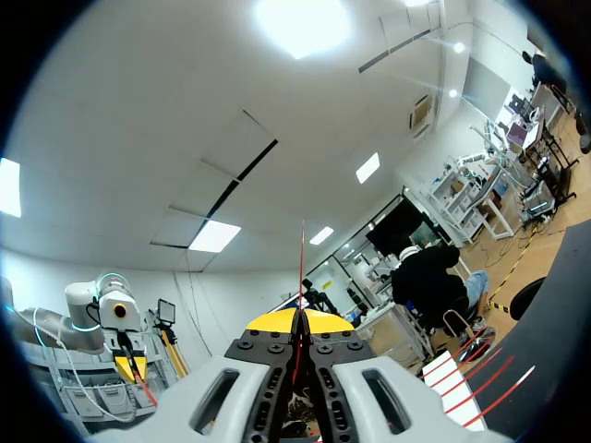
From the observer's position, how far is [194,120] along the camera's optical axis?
118.7 centimetres

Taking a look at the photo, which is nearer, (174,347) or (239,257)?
(174,347)

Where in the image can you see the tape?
(302,268)

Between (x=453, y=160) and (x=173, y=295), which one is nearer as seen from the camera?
(x=173, y=295)

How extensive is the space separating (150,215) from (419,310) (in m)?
2.541

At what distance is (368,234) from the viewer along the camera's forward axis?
2025 mm

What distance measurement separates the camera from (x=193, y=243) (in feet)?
7.519

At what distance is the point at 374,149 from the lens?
3061mm

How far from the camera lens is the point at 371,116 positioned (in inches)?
91.36

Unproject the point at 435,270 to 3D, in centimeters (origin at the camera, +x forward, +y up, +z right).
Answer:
(108.3, -30.9, 92.7)

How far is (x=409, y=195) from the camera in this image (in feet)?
16.451

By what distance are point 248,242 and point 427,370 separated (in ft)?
10.339

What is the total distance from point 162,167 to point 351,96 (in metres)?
2.111

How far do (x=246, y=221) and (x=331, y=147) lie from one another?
1550 mm

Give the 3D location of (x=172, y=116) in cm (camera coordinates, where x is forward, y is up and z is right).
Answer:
(103.6, 80.8, -95.1)

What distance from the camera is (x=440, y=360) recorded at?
0.218 metres

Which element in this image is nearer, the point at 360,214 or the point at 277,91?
the point at 277,91

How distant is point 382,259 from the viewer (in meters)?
2.794
